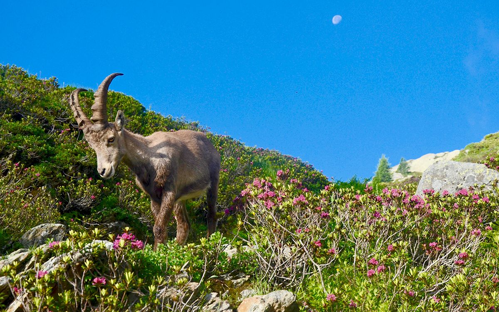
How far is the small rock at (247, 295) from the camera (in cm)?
524.6
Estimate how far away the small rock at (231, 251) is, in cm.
650.0
